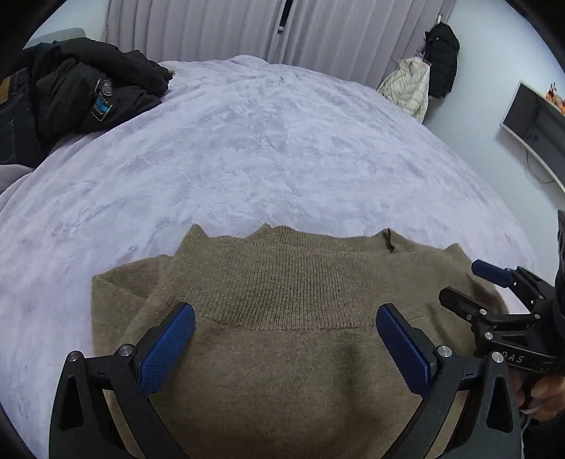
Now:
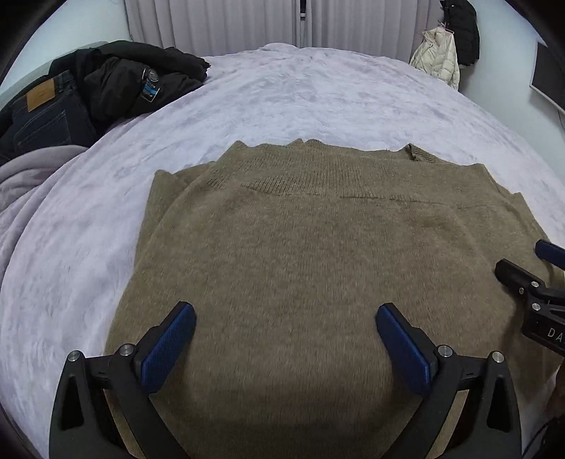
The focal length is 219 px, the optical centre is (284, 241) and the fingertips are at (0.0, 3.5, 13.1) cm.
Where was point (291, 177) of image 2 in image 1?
[264, 297]
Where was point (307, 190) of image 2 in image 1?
[282, 322]
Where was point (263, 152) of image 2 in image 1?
[229, 250]
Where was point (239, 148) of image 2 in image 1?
[199, 239]
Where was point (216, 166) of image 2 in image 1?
[174, 272]
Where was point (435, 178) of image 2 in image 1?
[413, 274]
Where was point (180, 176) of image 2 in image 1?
[126, 277]
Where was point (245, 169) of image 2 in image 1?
[210, 279]
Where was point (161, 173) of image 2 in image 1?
[102, 284]
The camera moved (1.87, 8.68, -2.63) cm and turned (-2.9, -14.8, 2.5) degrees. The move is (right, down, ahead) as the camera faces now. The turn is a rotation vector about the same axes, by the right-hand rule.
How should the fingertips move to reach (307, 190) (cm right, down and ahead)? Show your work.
In image 1: (282, 322)
Lens distortion: small
With the camera's turn undone = (282, 322) rotated by (2.9, 14.8, -2.5) degrees = (343, 311)
Parallax in y = 311 − 190 = 121 px
Pixels from centre = 311 − 241 = 70 px
Depth = (focal length × move down − pixels from centre × move ahead) ÷ parallax = (219 × 8.68 − 70 × (-2.63)) ÷ 121 = (1900.92 − (-184.1)) ÷ 121 = 2085.02 ÷ 121 = 17.2 cm
Right of the camera = (x − centre x) × depth ÷ focal length = (307 − 284) × 17.2 ÷ 219 = 1.8 cm
Down from the camera = (y − centre y) × depth ÷ focal length = (190 − 241) × 17.2 ÷ 219 = -4.0 cm
Offset = (right, down, depth) − fingertips = (1.8, -4.0, 17.2) − (0.0, 3.5, 13.1) = (1.8, -7.5, 4.1) cm
Would the fingertips close on that exact spot? no
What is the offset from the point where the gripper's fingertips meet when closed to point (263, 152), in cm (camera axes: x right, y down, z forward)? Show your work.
In image 1: (229, 250)
Lens distortion: too large to triangulate
Depth ≈ 20.0 cm
Right of the camera ≈ -2.0 cm
Down from the camera ≈ -8.7 cm
Offset = (right, down, depth) − fingertips = (-2.0, -8.7, 20.0) − (0.0, 3.5, 13.1) = (-2.0, -12.2, 6.9) cm
Would the fingertips close on that exact spot? no
